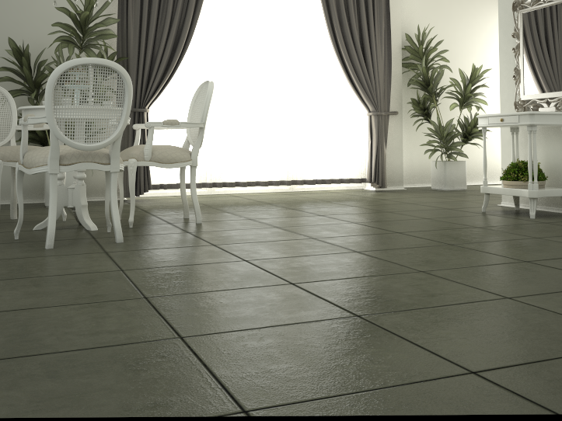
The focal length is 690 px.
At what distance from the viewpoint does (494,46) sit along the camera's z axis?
9280 mm

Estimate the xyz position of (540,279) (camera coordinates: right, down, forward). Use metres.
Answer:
(1.08, 0.29, 2.86)

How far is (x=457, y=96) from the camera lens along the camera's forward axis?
28.1ft

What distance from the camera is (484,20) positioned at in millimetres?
9188

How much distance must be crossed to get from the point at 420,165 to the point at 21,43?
5.05 meters

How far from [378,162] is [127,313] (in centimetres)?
593

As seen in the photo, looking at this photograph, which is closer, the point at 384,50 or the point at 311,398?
the point at 311,398

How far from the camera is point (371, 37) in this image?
7959 mm

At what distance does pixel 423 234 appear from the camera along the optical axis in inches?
170

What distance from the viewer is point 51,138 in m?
3.87

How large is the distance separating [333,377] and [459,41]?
321 inches

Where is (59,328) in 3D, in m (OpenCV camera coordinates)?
(-0.68, 0.36, 2.24)

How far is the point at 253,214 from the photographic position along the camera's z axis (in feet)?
18.5

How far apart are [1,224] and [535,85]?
14.2 feet

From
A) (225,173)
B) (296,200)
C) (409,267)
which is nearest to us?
(409,267)

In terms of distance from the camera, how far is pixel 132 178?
15.8 ft

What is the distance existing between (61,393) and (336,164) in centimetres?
664

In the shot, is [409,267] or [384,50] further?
[384,50]

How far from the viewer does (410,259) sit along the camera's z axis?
3383mm

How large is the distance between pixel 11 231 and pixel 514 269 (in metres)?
3.31

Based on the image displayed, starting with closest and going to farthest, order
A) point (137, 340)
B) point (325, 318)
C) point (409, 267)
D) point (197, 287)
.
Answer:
point (137, 340), point (325, 318), point (197, 287), point (409, 267)

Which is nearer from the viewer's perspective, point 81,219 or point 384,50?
point 81,219

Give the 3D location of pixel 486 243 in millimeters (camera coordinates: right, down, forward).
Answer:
(1158, 188, 3882)
